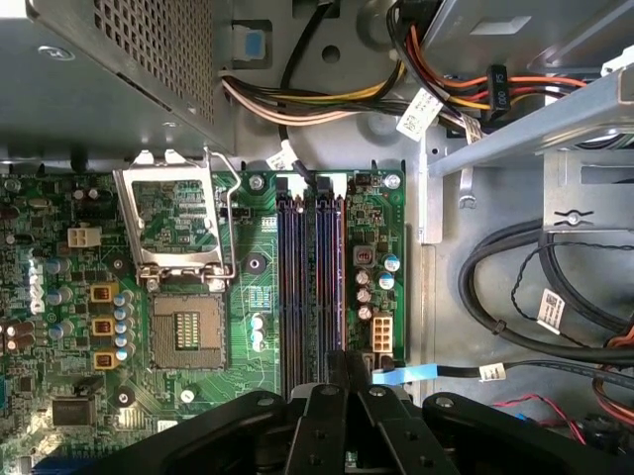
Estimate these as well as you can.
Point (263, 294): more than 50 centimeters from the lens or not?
no
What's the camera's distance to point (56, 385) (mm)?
216 millimeters.
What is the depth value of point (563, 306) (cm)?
Somewhere near 22 centimeters.
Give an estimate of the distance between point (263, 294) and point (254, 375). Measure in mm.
46 millimeters or so.
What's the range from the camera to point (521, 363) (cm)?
The depth is 21 centimeters.
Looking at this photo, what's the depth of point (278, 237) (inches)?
Roughly 8 inches from the viewpoint.
